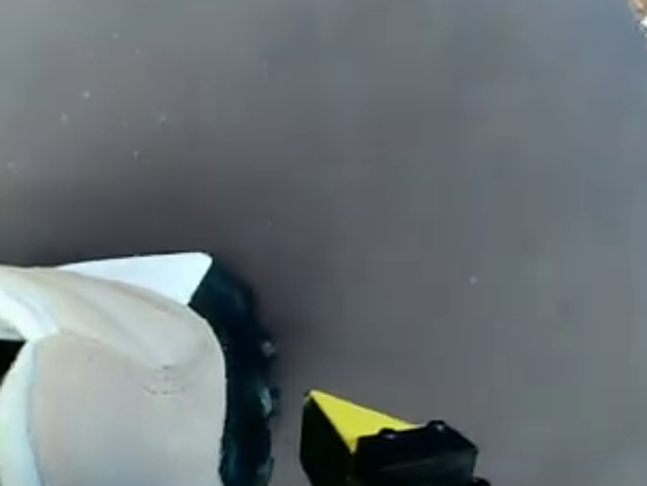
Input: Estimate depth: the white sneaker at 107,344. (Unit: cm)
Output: Approximately 7.1 cm.
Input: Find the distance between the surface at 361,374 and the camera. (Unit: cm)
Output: Approximately 16.9 cm.
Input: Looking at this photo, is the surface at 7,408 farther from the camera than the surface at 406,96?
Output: Nope.
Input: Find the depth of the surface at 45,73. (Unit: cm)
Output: Approximately 16.2 cm.
